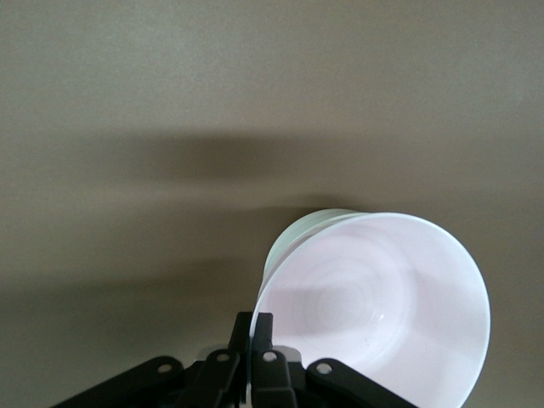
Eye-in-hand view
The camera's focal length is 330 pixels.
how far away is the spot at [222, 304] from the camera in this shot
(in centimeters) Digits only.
24.7
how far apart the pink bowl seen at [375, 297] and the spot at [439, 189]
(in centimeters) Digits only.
10.5
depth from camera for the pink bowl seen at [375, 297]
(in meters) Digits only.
0.214
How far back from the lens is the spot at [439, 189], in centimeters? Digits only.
25.6
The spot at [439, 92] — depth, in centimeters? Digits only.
23.3
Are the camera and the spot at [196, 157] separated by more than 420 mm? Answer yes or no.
No.
